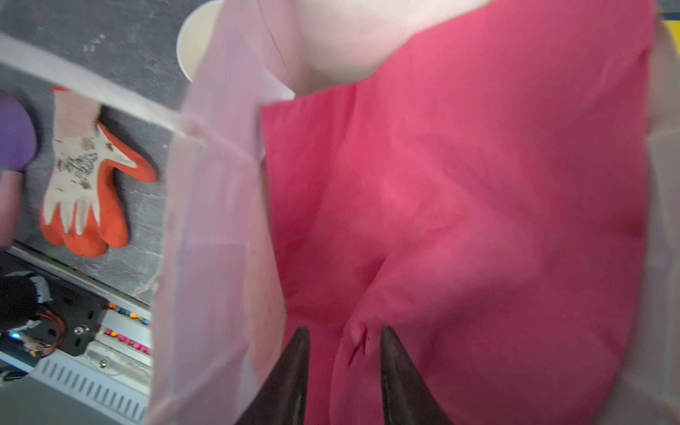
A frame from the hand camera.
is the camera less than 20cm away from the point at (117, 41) nope
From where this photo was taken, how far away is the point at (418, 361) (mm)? 154mm, roughly.
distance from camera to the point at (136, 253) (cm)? That's 33.0cm.
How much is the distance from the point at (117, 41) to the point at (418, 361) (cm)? Straight line: 54.7cm.
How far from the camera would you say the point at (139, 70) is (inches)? Its depth is about 14.0in.
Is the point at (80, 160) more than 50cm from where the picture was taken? nope
